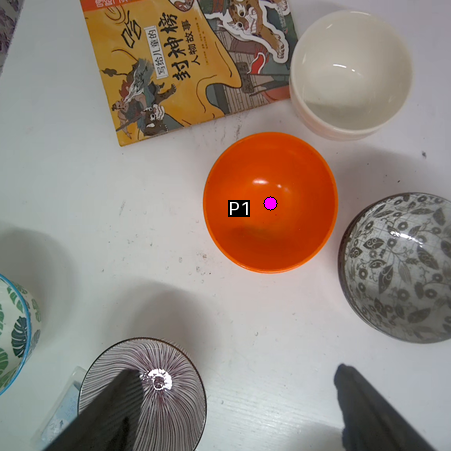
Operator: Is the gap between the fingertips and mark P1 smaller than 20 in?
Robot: yes
